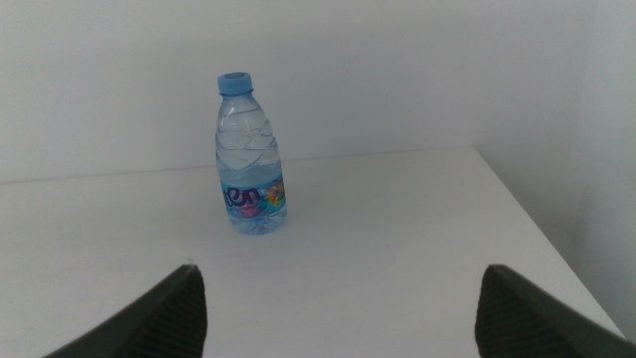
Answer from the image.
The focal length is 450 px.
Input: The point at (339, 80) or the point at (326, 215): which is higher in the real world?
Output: the point at (339, 80)
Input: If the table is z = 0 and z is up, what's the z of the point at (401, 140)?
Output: approximately 2.0 centimeters
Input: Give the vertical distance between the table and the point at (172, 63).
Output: approximately 14.5 centimeters
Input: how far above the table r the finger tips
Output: approximately 18.3 centimeters
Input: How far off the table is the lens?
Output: approximately 26.4 centimeters
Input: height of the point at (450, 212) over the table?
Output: approximately 0.0 centimeters
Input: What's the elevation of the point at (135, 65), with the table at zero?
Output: approximately 14.4 centimeters
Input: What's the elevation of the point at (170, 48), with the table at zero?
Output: approximately 16.4 centimeters
